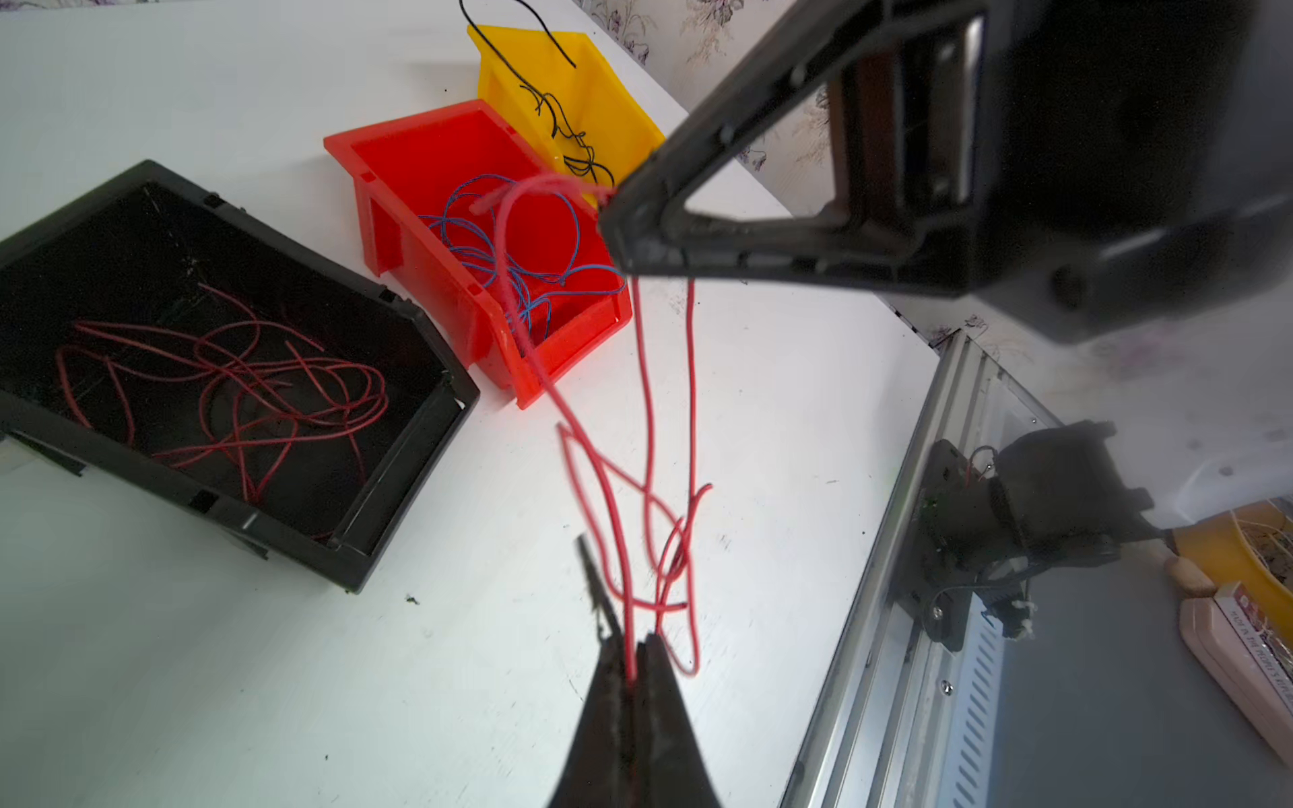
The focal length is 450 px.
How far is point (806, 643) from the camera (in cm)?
33.1
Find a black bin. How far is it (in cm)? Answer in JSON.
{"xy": [123, 256], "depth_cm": 21.9}
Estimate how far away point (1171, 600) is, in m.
0.542
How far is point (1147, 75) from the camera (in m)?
0.065
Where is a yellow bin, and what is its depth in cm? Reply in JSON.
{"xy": [603, 113], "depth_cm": 43.3}
